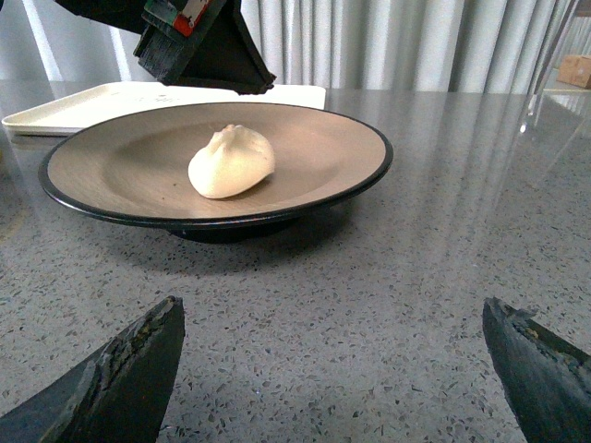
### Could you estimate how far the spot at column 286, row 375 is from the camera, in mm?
approx. 148 millimetres

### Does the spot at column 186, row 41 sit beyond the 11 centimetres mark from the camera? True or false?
true

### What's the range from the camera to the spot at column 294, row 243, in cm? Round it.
approx. 23 centimetres

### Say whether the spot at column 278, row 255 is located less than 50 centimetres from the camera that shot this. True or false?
true

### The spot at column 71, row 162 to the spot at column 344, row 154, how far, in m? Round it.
approx. 0.18 metres

